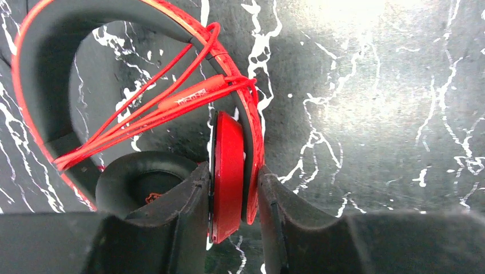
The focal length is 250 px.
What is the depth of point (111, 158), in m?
0.263
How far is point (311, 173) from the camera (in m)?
0.217
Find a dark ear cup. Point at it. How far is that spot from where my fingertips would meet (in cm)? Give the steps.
Where the fingertips would meet: at (234, 168), depth ≈ 14.9 cm
Dark ear cup: at (145, 172), depth ≈ 18.3 cm
Forward = object depth − fingertip depth = 18.3 − 14.9 = 3.4 cm
Right of the fingertips ≈ -6.6 cm
Down from the fingertips ≈ 0.7 cm
Straight-line distance = √(forward² + right² + down²) = √(3.4² + (-6.6)² + 0.7²) = 7.5 cm
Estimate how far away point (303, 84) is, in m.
0.190
